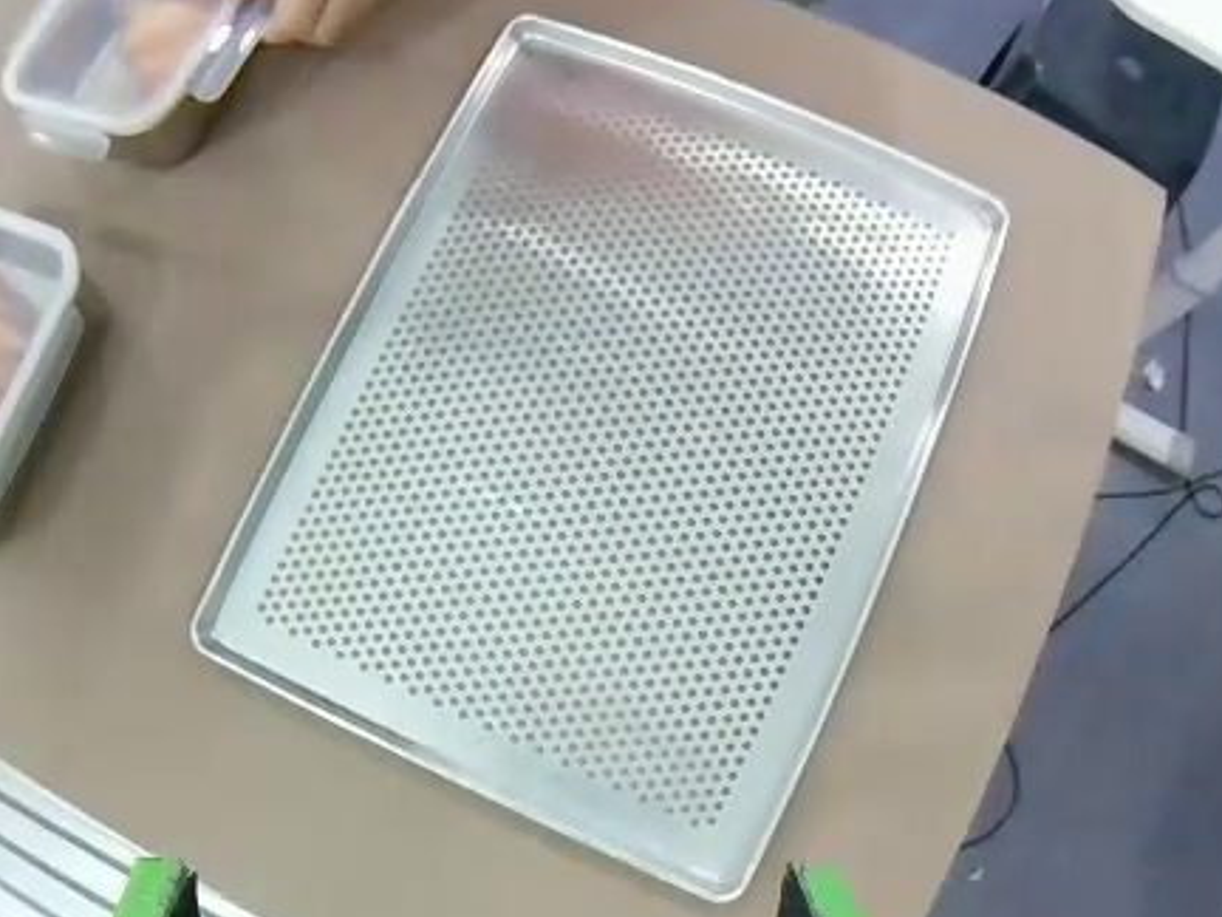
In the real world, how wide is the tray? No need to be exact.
Around 308mm.
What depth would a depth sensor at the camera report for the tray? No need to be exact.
Around 510mm.
